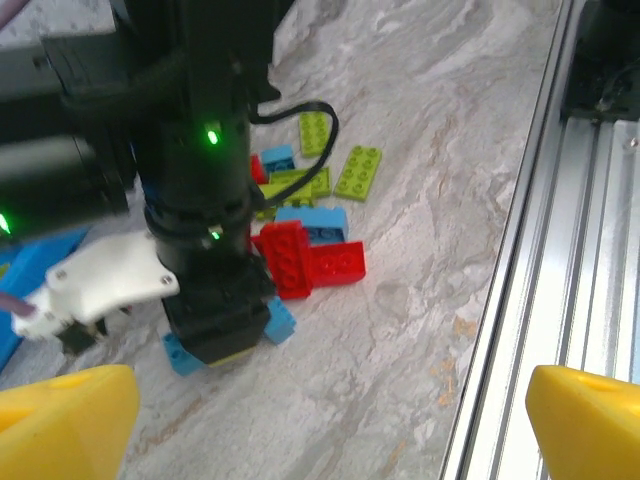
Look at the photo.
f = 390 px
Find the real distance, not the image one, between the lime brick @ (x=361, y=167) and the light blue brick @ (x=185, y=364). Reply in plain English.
My estimate is 0.25 m.

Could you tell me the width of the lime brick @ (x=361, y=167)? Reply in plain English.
Close to 0.03 m.

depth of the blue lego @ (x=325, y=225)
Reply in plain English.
Close to 0.35 m.

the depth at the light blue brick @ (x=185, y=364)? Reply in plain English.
It's about 0.30 m away.

